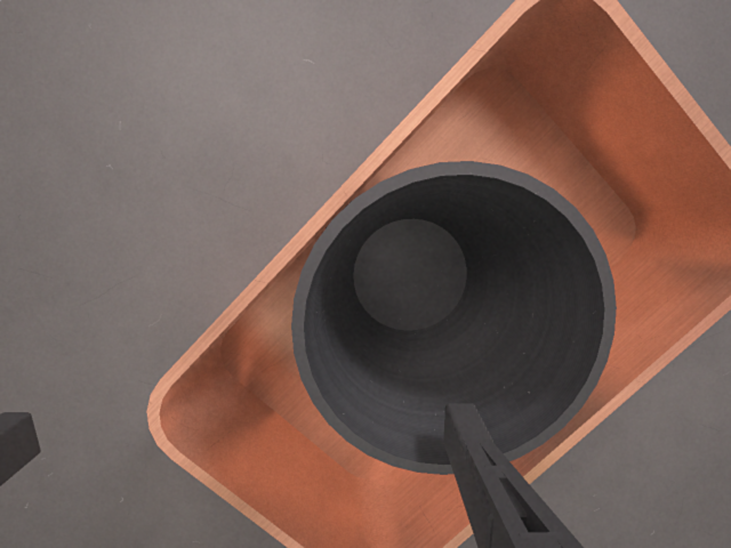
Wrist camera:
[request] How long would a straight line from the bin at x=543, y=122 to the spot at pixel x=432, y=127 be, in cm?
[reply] 4.8 centimetres
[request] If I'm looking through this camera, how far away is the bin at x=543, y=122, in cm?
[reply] 15.5 centimetres
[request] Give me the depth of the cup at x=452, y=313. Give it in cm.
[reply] 16.3 centimetres
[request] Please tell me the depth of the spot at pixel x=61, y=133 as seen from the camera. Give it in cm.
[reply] 15.2 centimetres
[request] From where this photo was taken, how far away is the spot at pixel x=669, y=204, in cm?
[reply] 14.0 centimetres
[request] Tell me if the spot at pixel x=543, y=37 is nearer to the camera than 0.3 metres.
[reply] Yes
